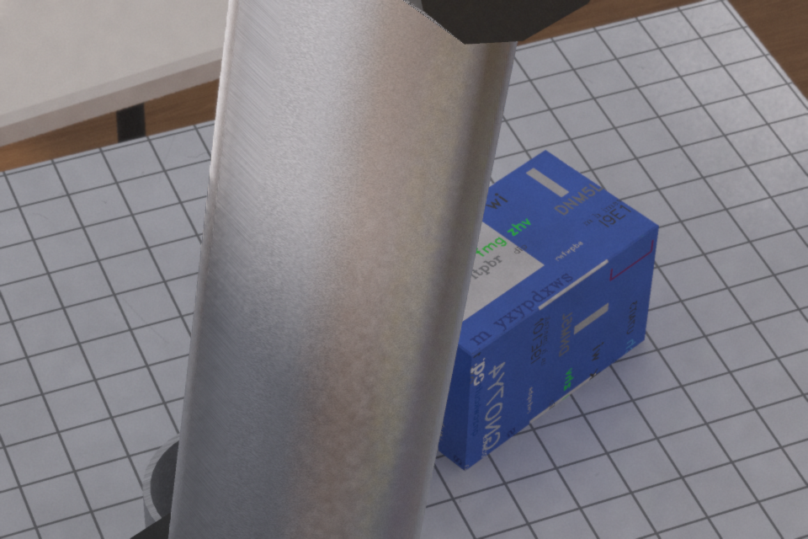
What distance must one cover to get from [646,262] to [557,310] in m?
0.062

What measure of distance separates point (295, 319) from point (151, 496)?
0.994 feet

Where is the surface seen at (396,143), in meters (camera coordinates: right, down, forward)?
(-0.002, -0.035, 0.709)

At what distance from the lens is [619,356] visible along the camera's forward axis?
1.202m

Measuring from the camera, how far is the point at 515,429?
1.163 meters

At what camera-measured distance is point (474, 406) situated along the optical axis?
1123 millimetres

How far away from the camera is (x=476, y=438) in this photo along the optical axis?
1.141 m

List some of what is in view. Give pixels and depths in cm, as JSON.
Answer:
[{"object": "box", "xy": [544, 302], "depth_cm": 112.1}]

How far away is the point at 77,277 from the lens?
1234 mm

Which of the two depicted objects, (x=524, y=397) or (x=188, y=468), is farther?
(x=524, y=397)

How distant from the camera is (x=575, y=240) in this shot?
115.1 cm

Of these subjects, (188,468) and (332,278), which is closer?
(332,278)

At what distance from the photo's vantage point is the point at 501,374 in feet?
3.692

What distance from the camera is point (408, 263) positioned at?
0.740 m

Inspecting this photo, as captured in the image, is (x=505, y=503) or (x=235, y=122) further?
(x=505, y=503)

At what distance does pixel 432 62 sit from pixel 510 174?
19.20 inches

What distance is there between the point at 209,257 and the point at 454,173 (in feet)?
0.282

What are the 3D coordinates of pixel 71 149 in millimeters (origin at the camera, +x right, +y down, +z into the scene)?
(-331, -119, 2531)
